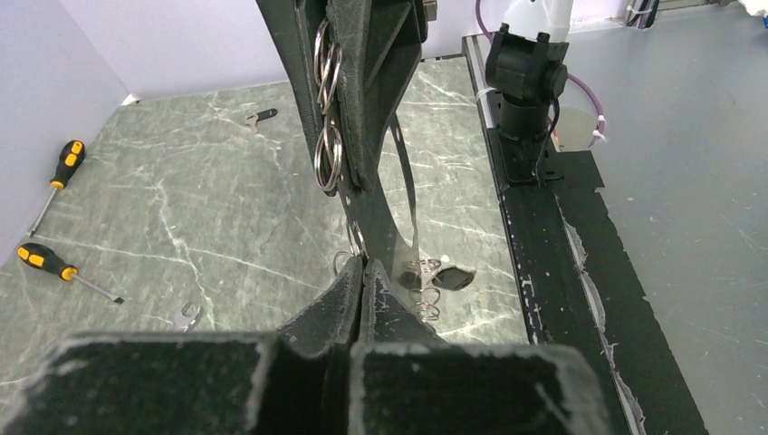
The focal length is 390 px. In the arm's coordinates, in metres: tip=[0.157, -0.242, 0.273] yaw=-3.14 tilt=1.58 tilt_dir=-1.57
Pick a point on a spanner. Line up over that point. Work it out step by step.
Spanner: pixel (185, 322)
Where the gripper would land: (429, 423)
Offset right in the image ≈ -0.274 m
Offset up in the image ≈ 0.111 m
Image right, in the arm's axes = (cos(yaw), sin(yaw)) = (cos(-3.14), sin(-3.14)) = (-1.000, -0.002)
Image up, in the arm's axes = (-sin(yaw), cos(yaw)) = (0.002, -1.000)
Move = offset right × image right + offset up × image up = -0.274 × (-1.000, -0.002) + 0.111 × (0.002, -1.000) = (0.274, -0.110) m
New position = tip + move = (0.157, -0.242) + (0.274, -0.110) = (0.431, -0.352) m
Distance to move = √(0.274² + (-0.110)²) = 0.295 m
Already lined up (within 0.02 m)? 0.295 ≥ 0.02, so no
